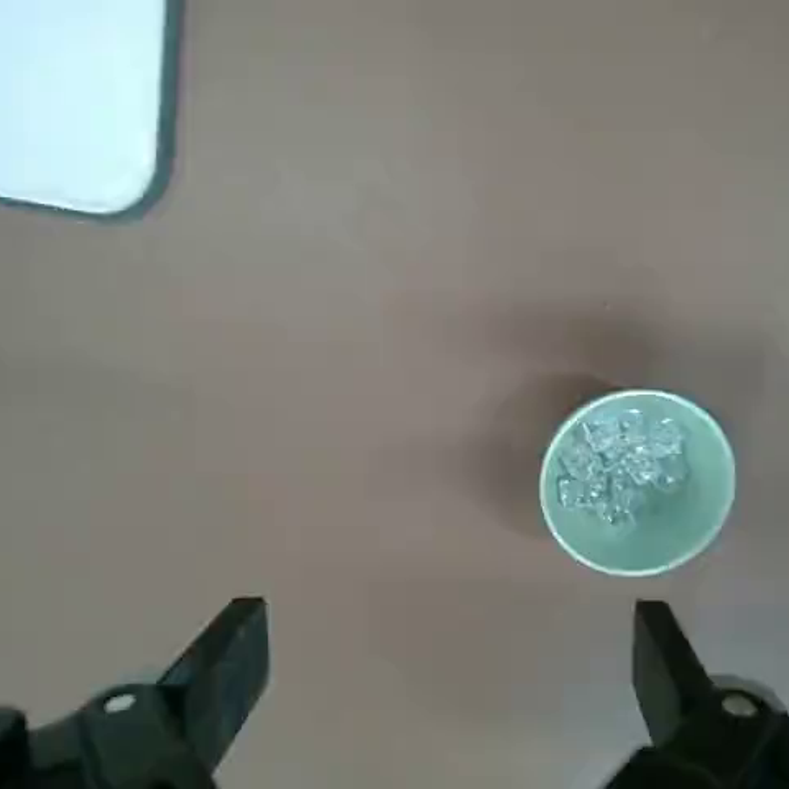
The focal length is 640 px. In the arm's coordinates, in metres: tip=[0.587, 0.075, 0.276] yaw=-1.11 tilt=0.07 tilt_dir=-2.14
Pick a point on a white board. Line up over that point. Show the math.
White board: at (58, 99)
Going straight down, the gripper lands at: (466, 401)
Error right in the picture ≈ -0.243 m
Error up in the picture ≈ 0.190 m
Picture right, in the arm's axes = (cos(yaw), sin(yaw)) = (cos(-1.11), sin(-1.11)) = (0.445, -0.896)
Picture up, in the arm's axes = (-sin(yaw), cos(yaw)) = (0.896, 0.445)
Move = error right × picture right + error up × picture up = -0.243 × (0.445, -0.896) + 0.190 × (0.896, 0.445) = (0.062, 0.302) m
Goal = tip + move = (0.587, 0.075) + (0.062, 0.302) = (0.649, 0.377) m
Distance to move = √(0.062² + 0.302²) = 0.308 m
Lined up already (within 0.02 m)? 0.308 ≥ 0.02, so no
